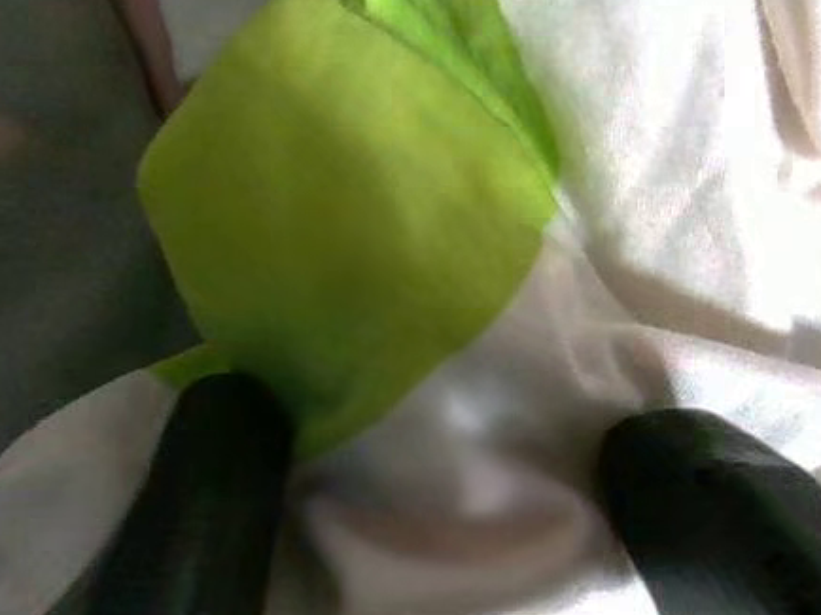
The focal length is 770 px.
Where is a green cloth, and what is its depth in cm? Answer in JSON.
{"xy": [335, 210], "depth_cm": 9.2}
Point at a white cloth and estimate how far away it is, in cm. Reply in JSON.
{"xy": [543, 591], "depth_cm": 9.2}
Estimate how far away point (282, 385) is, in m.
0.099
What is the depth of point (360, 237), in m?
0.092
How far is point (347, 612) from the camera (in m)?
0.091
